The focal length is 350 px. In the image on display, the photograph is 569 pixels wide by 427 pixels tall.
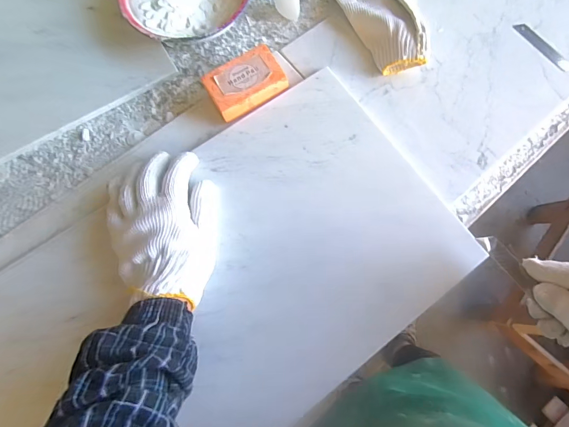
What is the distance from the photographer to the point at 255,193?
0.41m

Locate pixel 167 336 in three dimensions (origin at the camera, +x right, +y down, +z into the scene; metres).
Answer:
(-0.093, 0.100, 0.318)

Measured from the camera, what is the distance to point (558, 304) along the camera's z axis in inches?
12.23

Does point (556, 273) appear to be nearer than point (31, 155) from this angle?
Yes

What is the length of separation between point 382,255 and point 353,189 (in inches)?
3.21

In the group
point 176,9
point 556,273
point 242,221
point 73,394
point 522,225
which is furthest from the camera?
point 522,225

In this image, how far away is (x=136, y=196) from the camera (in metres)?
0.39

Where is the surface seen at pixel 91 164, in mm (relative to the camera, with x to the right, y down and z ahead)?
(-232, -63, 465)

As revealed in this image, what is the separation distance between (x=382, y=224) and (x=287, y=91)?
0.671 feet

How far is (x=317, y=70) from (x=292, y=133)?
3.77 inches

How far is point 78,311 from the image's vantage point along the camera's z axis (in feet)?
1.39

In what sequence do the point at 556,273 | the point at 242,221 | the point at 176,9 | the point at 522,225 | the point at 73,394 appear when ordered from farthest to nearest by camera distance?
1. the point at 522,225
2. the point at 176,9
3. the point at 242,221
4. the point at 556,273
5. the point at 73,394

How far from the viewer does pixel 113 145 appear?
1.534ft

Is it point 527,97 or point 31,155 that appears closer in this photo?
point 527,97

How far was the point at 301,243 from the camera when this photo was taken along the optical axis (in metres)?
0.40

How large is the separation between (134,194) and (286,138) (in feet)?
0.58

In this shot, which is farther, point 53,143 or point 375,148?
point 53,143

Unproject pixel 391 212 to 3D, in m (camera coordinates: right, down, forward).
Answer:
(0.124, -0.001, 0.397)

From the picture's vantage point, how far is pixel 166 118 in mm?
466

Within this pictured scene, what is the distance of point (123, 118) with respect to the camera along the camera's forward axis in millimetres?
475

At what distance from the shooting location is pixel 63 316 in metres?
0.42

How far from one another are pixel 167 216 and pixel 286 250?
128 mm

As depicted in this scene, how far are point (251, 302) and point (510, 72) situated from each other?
0.44m
